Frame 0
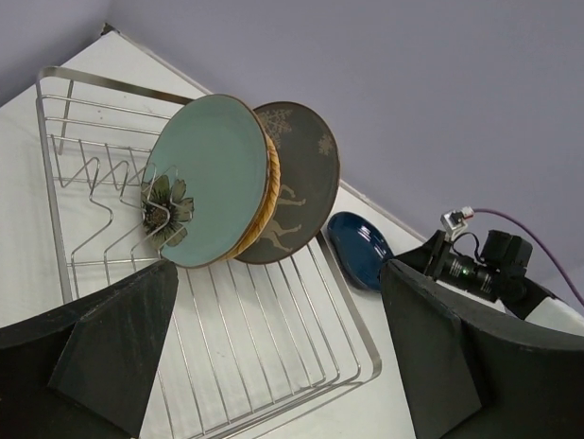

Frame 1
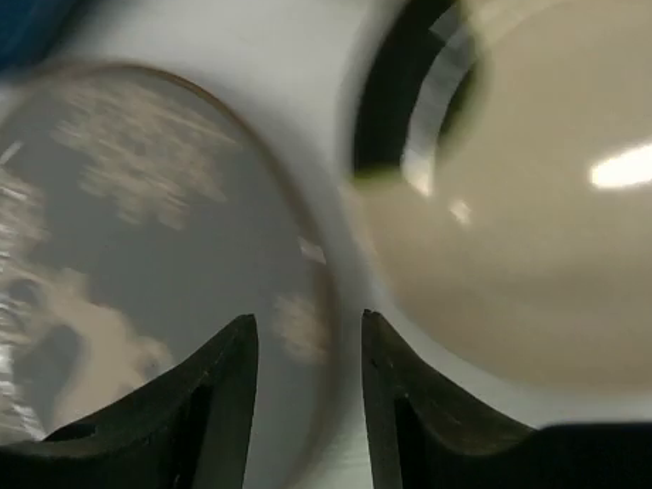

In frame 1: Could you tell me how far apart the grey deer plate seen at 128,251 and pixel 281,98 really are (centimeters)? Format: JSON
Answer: {"result_cm": 9.4}
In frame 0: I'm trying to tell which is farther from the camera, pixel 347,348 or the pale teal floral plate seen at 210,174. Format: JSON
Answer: {"result": "pixel 347,348"}
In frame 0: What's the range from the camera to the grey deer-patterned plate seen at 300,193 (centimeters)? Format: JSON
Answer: {"result_cm": 45.9}
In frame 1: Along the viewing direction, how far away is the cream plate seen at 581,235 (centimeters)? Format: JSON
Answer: {"result_cm": 17.1}
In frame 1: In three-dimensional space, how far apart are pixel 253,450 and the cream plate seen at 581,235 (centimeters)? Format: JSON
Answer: {"result_cm": 14.3}
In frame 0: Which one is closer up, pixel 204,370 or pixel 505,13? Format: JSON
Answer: {"result": "pixel 204,370"}
